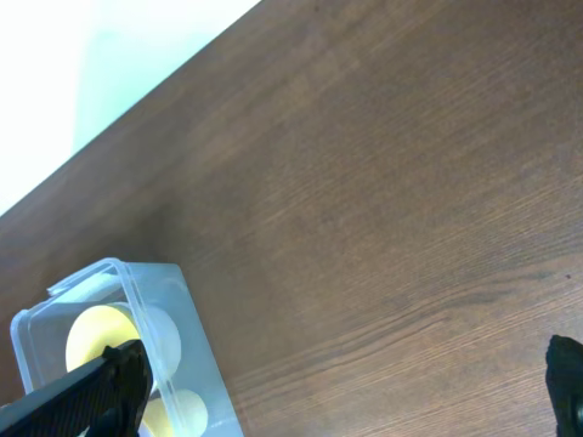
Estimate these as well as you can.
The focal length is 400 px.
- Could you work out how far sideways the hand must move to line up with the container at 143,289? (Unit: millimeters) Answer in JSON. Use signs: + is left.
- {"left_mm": 207}
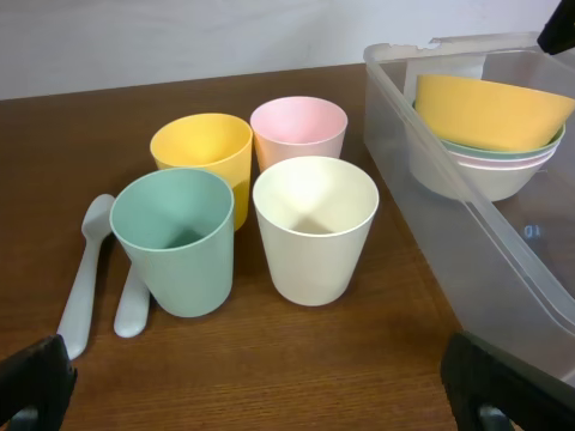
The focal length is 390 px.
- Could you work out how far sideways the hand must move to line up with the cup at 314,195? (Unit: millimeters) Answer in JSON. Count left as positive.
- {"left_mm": -38}
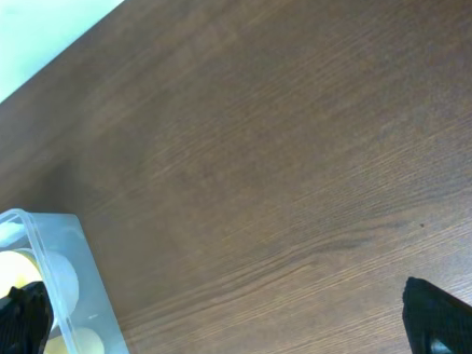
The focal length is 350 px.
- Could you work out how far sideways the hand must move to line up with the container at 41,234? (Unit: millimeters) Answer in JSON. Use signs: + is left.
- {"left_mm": 209}
